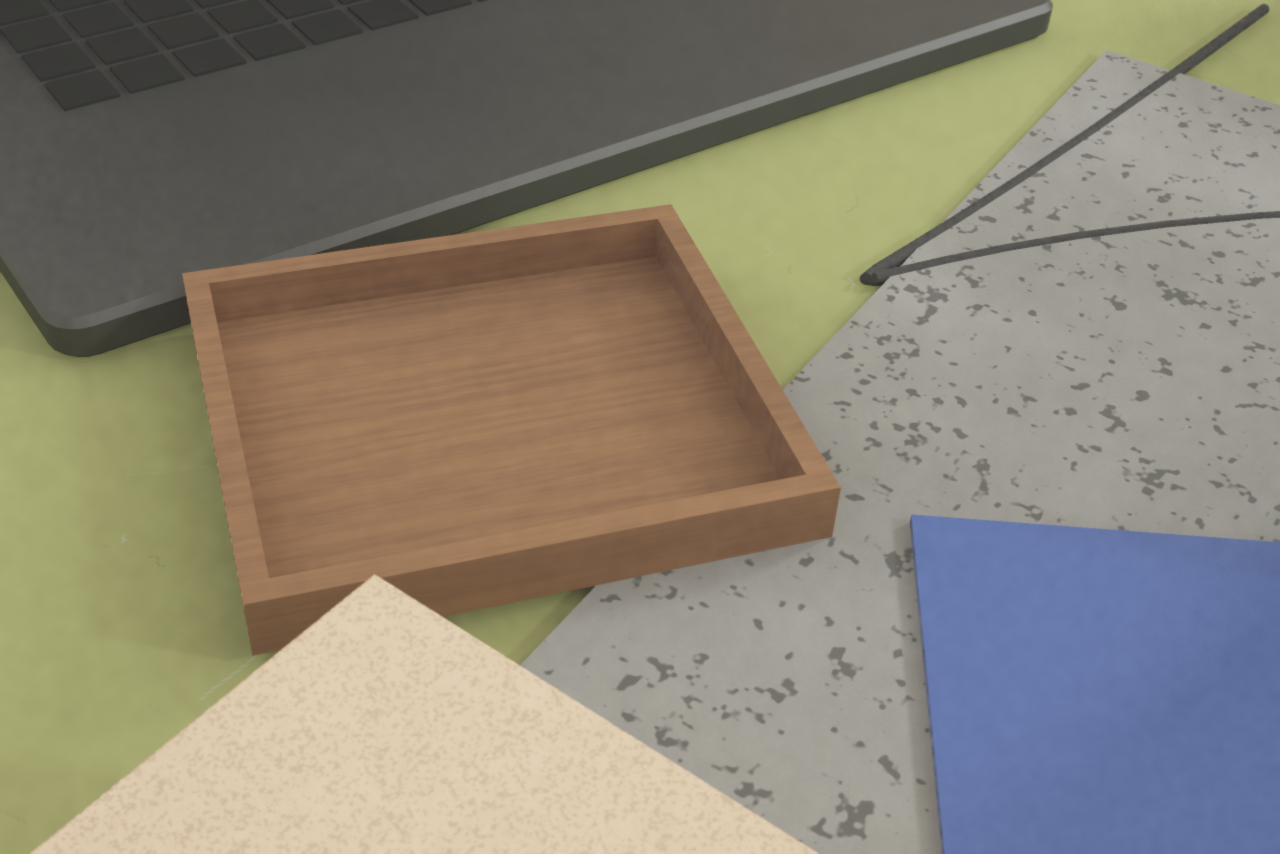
Query: Need the camera-distance difference: the surface at (x=610, y=105) minus the surface at (x=518, y=420). Measure in inches. Round it.
Result: 4 in
Query: The tray near (x=492, y=419) is how far from the camera? Measure in inches. Round it.
Result: 14 in
Query: Distance of the surface at (x=333, y=599) from the lens? Measure in inches. Round it.
Result: 12 in
Query: How much more remote from the camera is the surface at (x=318, y=237) than the surface at (x=415, y=698)? Measure in inches. Round it.
Result: 7 in
Query: Looking at this photo, what's the depth of the surface at (x=543, y=43)? Measure in inches. Round it.
Result: 19 in
Query: I'd like to know the distance between the tray near (x=492, y=419) and the surface at (x=415, y=698). Measure in inches. Round it.
Result: 6 in
Query: Can you estimate how far the surface at (x=610, y=105) is from the surface at (x=1187, y=433)? Measure in inches. Round it.
Result: 7 in
Query: Kindly provide the distance between the surface at (x=543, y=43) and the surface at (x=318, y=237). Measure in inches. Round it.
Result: 5 in
